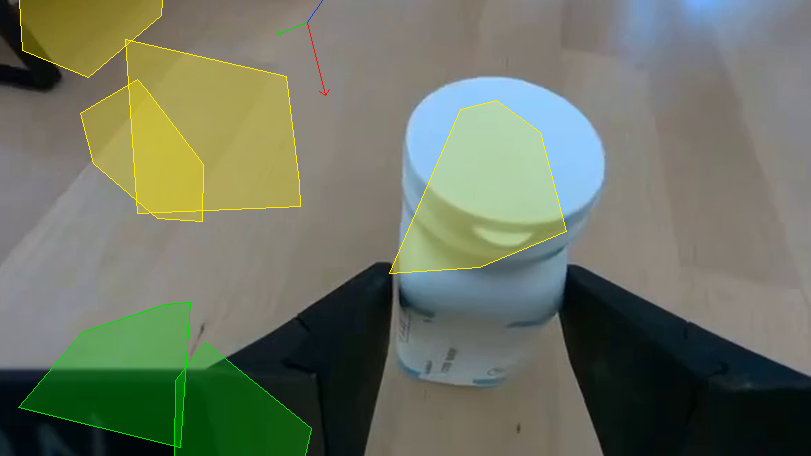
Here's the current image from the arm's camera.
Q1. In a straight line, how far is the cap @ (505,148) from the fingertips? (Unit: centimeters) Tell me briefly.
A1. I estimate 4.0cm.

